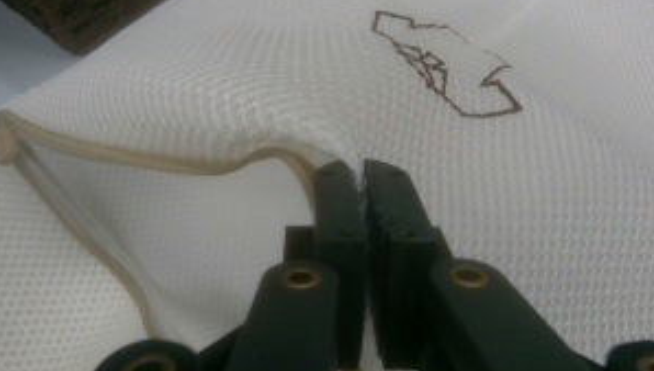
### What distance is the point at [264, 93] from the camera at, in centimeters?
about 13.9 centimeters

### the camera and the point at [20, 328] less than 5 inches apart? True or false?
false

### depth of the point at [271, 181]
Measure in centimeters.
about 15.6 centimeters

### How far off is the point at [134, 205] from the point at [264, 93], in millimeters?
about 75 millimeters

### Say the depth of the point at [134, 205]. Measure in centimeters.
about 17.8 centimeters

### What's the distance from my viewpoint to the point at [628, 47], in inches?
about 10.1 inches

